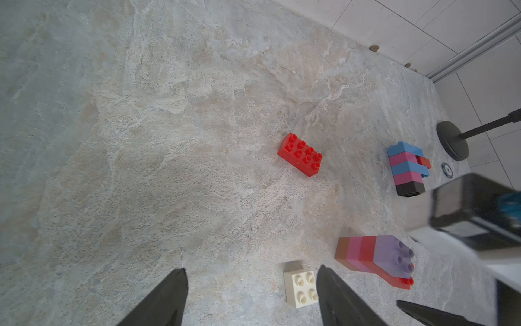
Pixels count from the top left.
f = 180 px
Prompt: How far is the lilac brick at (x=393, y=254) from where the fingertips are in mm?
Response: roughly 183 mm

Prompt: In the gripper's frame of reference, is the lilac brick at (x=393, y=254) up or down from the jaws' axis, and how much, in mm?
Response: down: 74 mm

